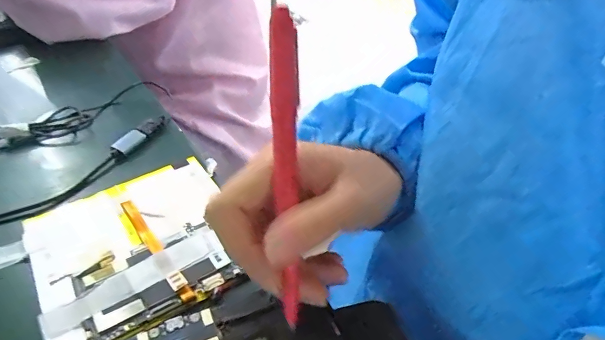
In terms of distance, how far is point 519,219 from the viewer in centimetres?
17.2

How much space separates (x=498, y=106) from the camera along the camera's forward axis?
6.97 inches

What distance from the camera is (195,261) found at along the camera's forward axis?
9.94 inches

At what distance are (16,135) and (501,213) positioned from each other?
0.379 metres

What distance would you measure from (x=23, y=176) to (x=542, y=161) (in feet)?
1.175

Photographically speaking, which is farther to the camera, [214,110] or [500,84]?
[214,110]

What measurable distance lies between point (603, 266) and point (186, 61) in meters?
0.635

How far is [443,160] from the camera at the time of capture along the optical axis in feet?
0.660

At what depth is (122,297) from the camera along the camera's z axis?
23.1 centimetres

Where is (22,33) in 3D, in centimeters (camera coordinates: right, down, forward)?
(-35.7, -17.5, 50.7)

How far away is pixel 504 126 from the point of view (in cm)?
17.5

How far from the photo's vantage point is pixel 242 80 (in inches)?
29.40

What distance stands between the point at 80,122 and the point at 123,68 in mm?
238

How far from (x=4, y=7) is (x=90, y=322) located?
1.532ft

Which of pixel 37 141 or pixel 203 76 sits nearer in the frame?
pixel 37 141

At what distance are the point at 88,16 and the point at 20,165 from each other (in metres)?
0.248

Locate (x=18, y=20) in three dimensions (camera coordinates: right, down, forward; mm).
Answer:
(-358, -188, 500)

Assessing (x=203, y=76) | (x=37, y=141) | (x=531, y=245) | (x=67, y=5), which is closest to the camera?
(x=531, y=245)

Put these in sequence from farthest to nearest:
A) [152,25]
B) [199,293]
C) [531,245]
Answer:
[152,25]
[199,293]
[531,245]

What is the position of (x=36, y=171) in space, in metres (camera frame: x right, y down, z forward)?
(-0.221, 0.001, 0.330)

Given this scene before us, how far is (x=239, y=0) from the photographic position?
2.403 ft

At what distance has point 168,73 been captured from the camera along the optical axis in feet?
2.142

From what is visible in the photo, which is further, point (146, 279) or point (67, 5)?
point (67, 5)
